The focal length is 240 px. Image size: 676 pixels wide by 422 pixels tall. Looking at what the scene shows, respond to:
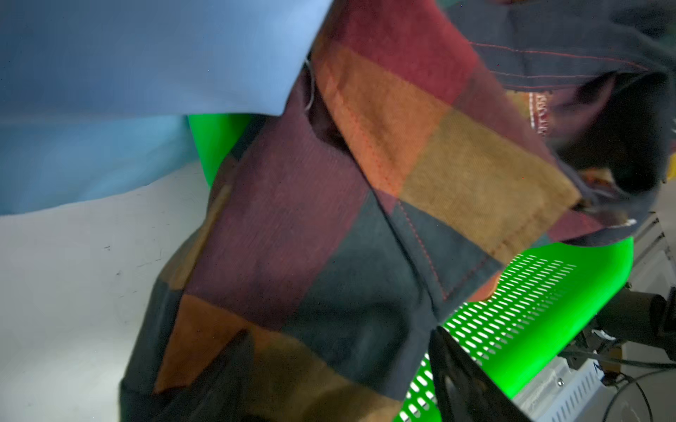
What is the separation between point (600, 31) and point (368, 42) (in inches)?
6.36

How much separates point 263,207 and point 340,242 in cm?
3.2

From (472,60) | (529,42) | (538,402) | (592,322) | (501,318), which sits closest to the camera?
(472,60)

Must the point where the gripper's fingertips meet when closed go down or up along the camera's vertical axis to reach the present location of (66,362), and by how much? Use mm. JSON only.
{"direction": "down", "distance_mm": 44}

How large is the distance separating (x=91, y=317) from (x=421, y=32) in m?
0.241

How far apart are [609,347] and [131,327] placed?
1.776 ft

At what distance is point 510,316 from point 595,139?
0.462 feet

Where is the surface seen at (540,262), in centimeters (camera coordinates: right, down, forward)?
(22.7, 5.9, 26.3)

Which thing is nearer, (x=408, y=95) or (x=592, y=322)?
(x=408, y=95)

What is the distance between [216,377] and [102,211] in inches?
6.54

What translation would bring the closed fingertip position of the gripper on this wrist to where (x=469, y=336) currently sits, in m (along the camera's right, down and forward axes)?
(0.108, 0.049, 0.098)

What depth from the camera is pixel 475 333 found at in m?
0.195

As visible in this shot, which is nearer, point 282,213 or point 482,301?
point 282,213

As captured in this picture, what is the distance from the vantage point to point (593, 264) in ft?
0.797

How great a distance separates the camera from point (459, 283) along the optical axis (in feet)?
0.308

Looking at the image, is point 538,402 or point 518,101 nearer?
point 518,101

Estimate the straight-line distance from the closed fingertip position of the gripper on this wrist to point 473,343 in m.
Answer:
0.150

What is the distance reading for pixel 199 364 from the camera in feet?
0.296

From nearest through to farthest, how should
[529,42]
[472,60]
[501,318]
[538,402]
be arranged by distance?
[472,60], [529,42], [501,318], [538,402]

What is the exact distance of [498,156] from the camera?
0.265 feet

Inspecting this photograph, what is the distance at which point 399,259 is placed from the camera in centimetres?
9.4

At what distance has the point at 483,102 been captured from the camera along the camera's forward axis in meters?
0.078

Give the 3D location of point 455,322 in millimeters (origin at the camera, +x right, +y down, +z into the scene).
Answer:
(104, 95, 207)

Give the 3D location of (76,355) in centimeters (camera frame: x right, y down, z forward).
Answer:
(-16.9, 9.1, 15.4)

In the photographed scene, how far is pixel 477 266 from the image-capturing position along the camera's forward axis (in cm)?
9.2

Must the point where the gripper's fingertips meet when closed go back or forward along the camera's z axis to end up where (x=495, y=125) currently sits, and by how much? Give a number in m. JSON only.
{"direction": "back", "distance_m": 0.017}

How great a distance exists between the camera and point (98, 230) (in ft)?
0.540
